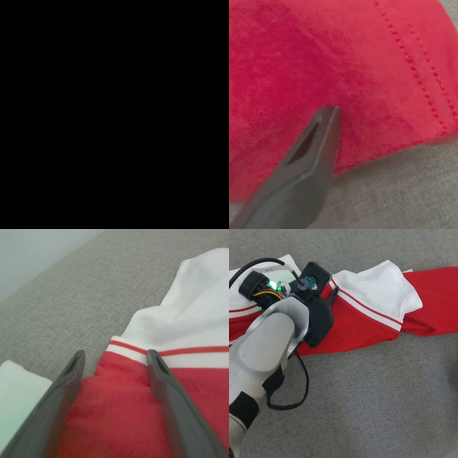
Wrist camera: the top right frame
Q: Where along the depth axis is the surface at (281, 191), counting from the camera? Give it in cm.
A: 8.3 centimetres
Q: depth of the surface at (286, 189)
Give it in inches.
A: 3.3 inches
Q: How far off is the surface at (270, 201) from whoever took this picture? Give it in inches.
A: 3.2 inches
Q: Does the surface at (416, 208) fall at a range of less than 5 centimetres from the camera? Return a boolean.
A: False
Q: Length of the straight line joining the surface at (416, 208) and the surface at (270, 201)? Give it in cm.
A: 5.0 centimetres
